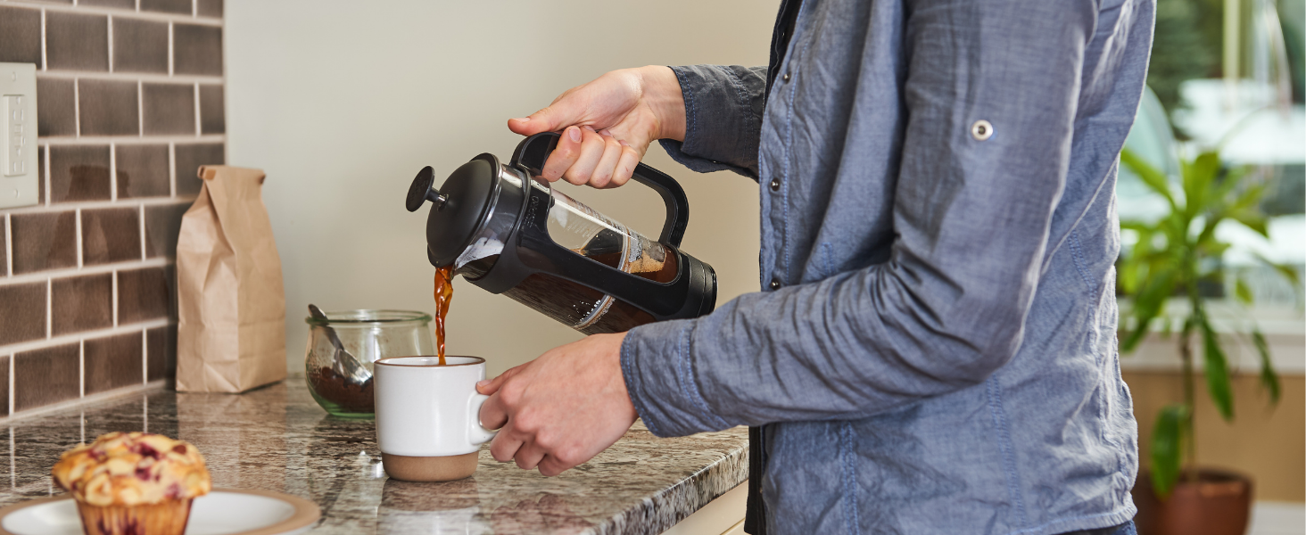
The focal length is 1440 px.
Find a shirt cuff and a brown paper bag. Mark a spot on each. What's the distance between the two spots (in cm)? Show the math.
Shirt cuff: at (666, 380), depth ≈ 91.3 cm
Brown paper bag: at (228, 289), depth ≈ 138.3 cm
Gap across the image ≈ 42.0 cm
Depth gap = 138.3 - 91.3 = 47.0 cm
Distance = √(gap across the image² + depth gap²) = √(42.0² + 47.0²) = 63.0 cm
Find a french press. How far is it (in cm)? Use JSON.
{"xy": [562, 244], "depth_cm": 102.8}
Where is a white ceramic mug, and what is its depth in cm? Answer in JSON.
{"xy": [430, 416], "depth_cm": 100.9}
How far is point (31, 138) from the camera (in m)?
1.253
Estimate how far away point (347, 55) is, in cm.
146.0
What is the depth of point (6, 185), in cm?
123.2
